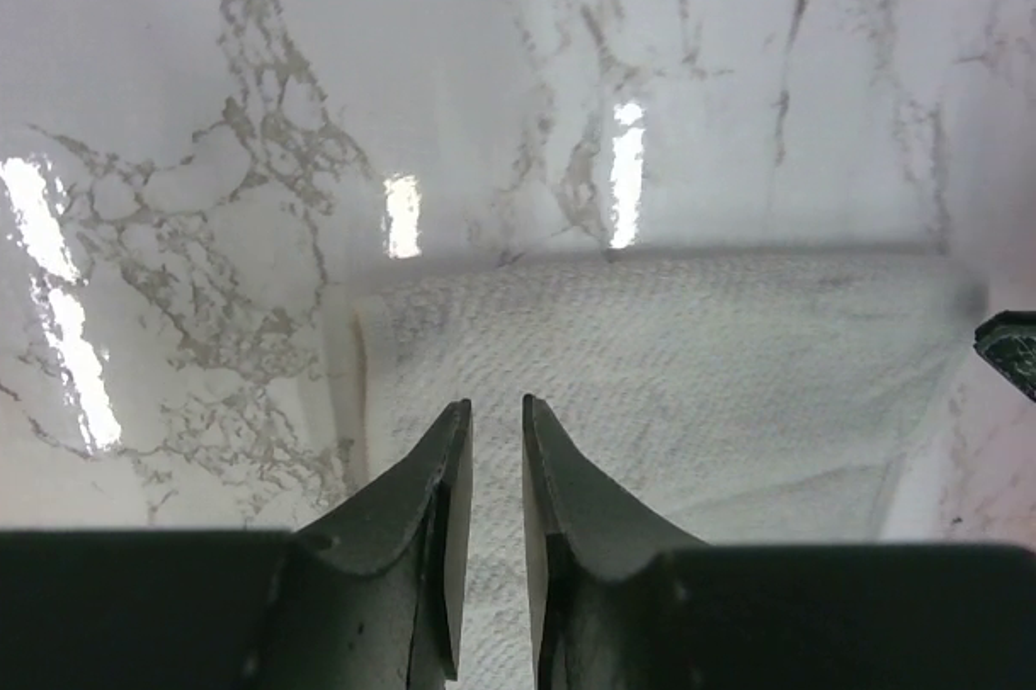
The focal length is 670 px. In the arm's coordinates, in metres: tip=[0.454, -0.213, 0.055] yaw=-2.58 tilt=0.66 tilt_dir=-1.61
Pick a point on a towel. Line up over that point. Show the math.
Towel: at (754, 391)
Going straight down, the gripper lands at: (435, 352)
Offset right in the image ≈ 0.117 m
Offset up in the image ≈ -0.035 m
Image right, in the arm's axes = (cos(yaw), sin(yaw)) = (cos(-2.58), sin(-2.58)) = (-0.846, -0.533)
Image up, in the arm's axes = (-sin(yaw), cos(yaw)) = (0.533, -0.846)
Move = offset right * image right + offset up * image up = 0.117 * (-0.846, -0.533) + (-0.035) * (0.533, -0.846) = (-0.118, -0.033) m
Target = tip + move = (0.454, -0.213) + (-0.118, -0.033) = (0.336, -0.246) m
Distance to move = sqrt((-0.118)^2 + (-0.033)^2) = 0.123 m
Lined up before the move (within 0.02 m)? 0.123 >= 0.02, so no
